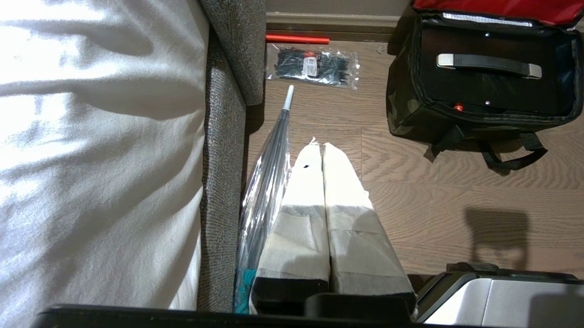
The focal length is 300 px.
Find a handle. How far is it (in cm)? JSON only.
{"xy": [449, 60], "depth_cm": 58.3}
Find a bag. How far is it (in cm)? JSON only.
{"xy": [485, 78], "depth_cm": 58.2}
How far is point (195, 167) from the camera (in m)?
0.33
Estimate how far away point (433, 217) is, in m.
0.67
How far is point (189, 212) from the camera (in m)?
0.31
